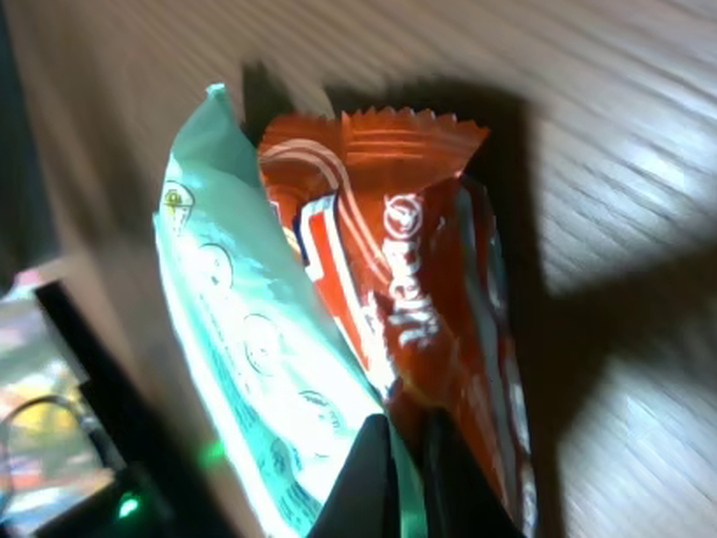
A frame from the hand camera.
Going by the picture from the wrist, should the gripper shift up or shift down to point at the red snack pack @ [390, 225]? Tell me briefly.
Up from the camera's view.

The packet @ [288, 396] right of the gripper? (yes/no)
no

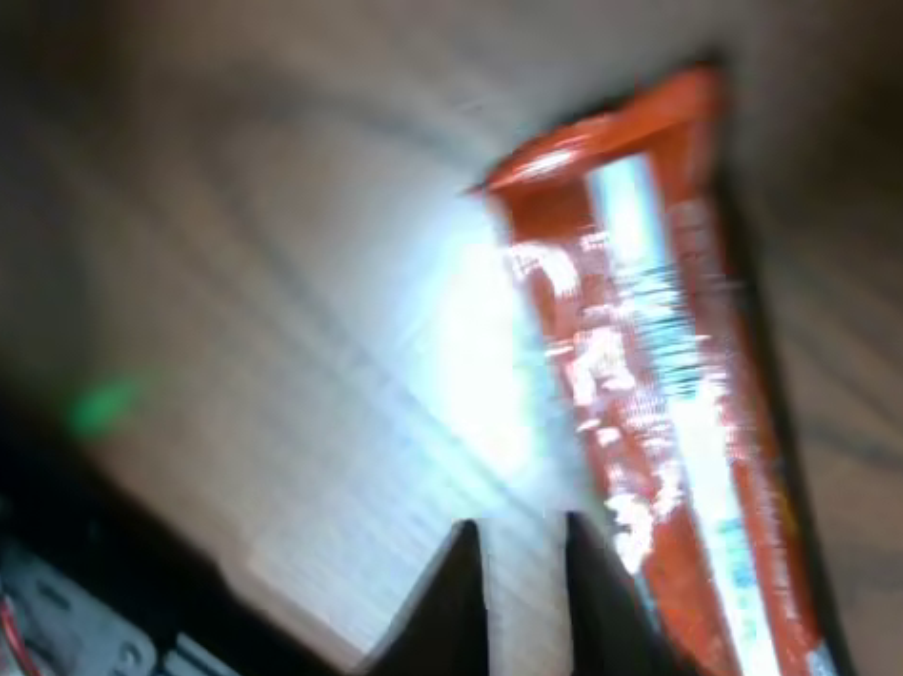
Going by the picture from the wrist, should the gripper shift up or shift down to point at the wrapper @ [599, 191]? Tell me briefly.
Up from the camera's view.

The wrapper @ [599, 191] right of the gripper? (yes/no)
yes

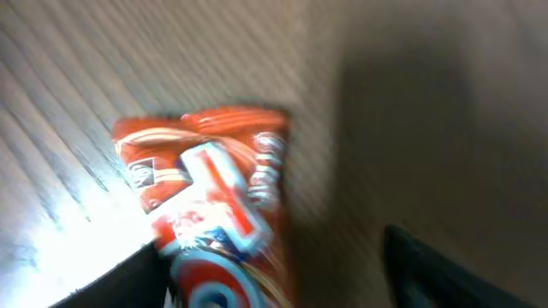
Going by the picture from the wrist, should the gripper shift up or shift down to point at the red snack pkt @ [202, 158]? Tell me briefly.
Up from the camera's view.

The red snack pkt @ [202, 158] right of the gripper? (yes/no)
no

